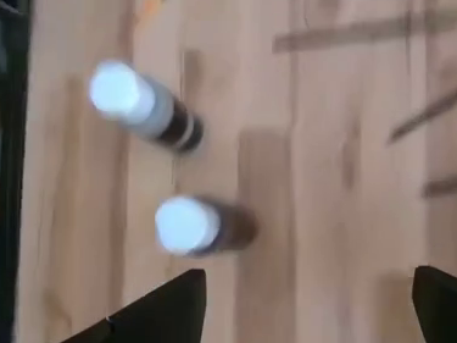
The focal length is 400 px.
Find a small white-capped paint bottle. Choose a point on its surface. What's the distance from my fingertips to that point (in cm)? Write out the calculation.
Where the fingertips would meet: pixel (317, 280), depth ≈ 10.9 cm
Small white-capped paint bottle: pixel (132, 99), depth ≈ 20.6 cm
Forward = object depth − fingertip depth = 20.6 − 10.9 = 9.7 cm
Right of the fingertips ≈ -8.7 cm
Down from the fingertips ≈ -7.8 cm
Straight-line distance = √(forward² + right² + down²) = √(9.7² + (-8.7)² + (-7.8)²) = 15.2 cm
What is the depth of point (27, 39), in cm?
33.0
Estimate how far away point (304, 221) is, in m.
0.280
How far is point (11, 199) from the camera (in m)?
0.321
